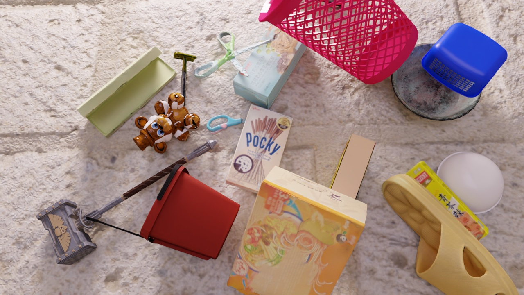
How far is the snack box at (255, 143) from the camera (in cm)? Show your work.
Endpoints: (272, 111), (246, 189)
Real size ≈ 14.7 cm
Size in the image = sqrt((272 - 246)^2 + (189 - 111)^2) = 82 px
Focal length ≈ 380 px
Depth = focal length * real size / size in the image = 380 * 14.7 / 82 = 68.1 cm
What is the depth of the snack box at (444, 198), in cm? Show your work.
Endpoints: (413, 166), (487, 234)
Real size ≈ 16.4 cm
Size in the image = sqrt((487 - 413)^2 + (234 - 166)^2) = 100 px
Depth = focal length * real size / size in the image = 380 * 16.4 / 100 = 62.3 cm
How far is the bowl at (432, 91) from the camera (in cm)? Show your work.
Endpoints: (414, 47), (473, 109)
Real size ≈ 15.6 cm
Size in the image = sqrt((473 - 414)^2 + (109 - 47)^2) = 86 px
Depth = focal length * real size / size in the image = 380 * 15.6 / 86 = 68.9 cm
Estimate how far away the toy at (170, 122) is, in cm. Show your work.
Endpoints: (133, 138), (184, 100)
Real size ≈ 11.7 cm
Size in the image = sqrt((184 - 133)^2 + (138 - 100)^2) = 64 px
Depth = focal length * real size / size in the image = 380 * 11.7 / 64 = 69.5 cm
